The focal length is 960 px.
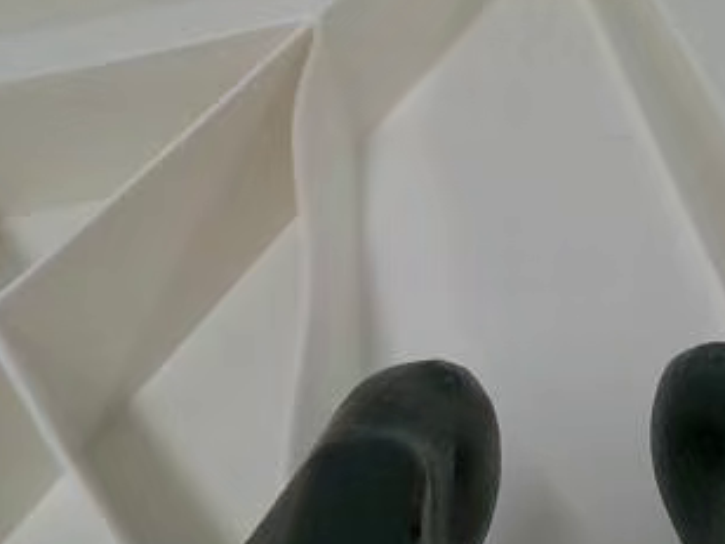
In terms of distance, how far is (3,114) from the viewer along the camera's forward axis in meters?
0.20

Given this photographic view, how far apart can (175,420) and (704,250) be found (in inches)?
3.68

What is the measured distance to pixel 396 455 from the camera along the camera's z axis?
73 mm

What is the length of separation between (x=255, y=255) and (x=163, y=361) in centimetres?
2.8

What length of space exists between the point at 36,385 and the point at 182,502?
0.03m

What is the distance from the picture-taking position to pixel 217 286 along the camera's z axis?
18.1 cm

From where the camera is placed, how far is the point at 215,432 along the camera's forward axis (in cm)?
15.9

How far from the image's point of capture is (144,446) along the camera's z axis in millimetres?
159

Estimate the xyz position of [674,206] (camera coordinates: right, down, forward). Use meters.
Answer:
(0.057, -0.012, 0.169)

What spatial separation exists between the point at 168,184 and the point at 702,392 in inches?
4.32

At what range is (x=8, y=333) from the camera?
0.15 metres

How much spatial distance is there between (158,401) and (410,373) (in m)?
0.08

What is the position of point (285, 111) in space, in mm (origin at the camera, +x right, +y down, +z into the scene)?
(-14, -31, 190)

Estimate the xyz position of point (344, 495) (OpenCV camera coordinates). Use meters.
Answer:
(-0.001, 0.016, 0.068)

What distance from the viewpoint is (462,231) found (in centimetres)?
17.8

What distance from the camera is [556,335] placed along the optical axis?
15.4cm

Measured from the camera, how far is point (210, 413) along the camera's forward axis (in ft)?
0.53

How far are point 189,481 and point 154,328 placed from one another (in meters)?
0.03
